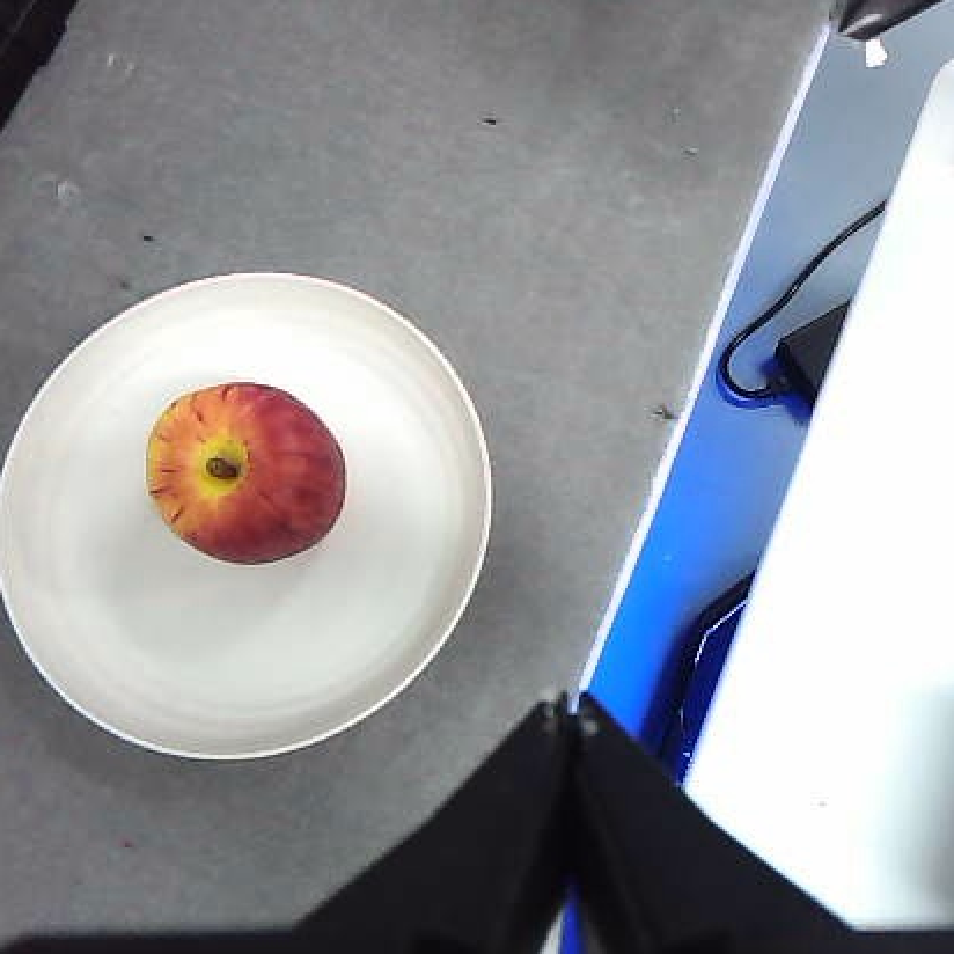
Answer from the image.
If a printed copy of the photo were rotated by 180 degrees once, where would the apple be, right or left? Right.
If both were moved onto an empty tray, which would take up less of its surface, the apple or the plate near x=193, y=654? The apple.
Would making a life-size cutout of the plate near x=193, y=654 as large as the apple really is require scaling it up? No.
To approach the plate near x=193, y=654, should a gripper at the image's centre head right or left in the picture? Left.
